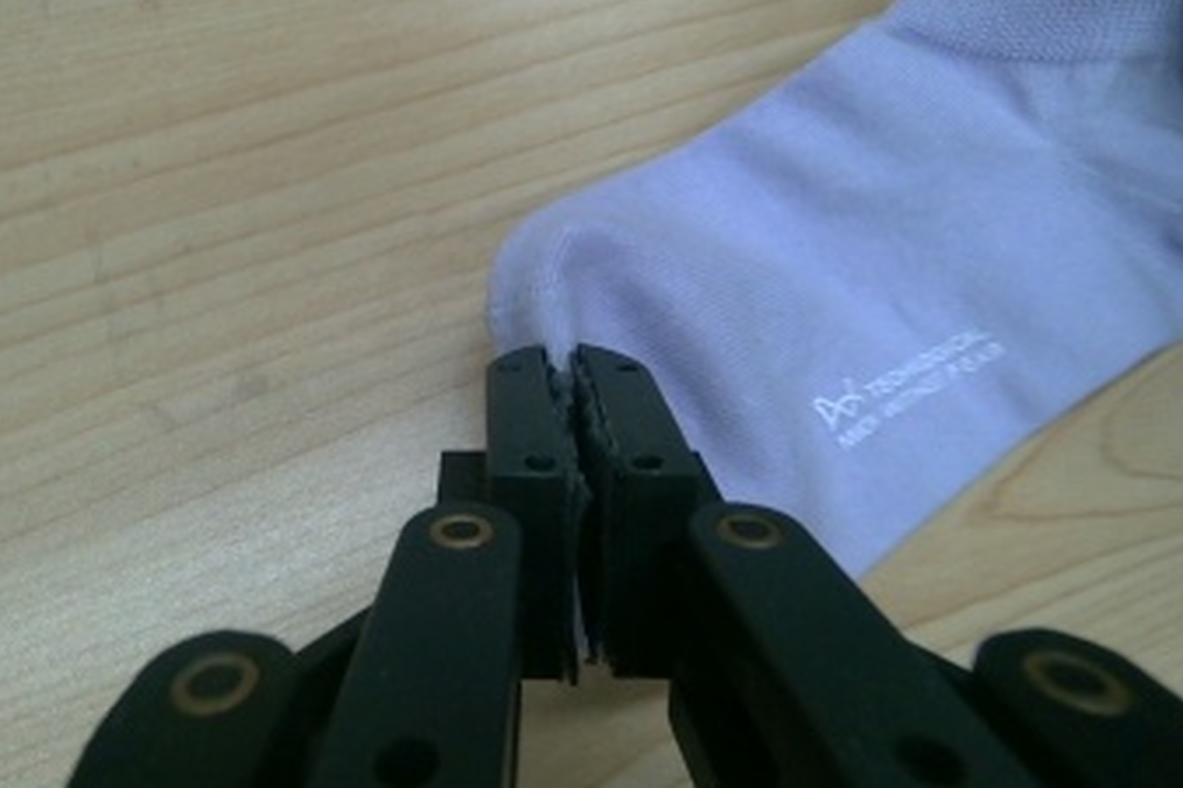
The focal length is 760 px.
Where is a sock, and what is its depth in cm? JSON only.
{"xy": [859, 278], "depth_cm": 14.3}
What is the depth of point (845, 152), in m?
0.152
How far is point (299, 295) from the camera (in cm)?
14.1
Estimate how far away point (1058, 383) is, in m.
0.138
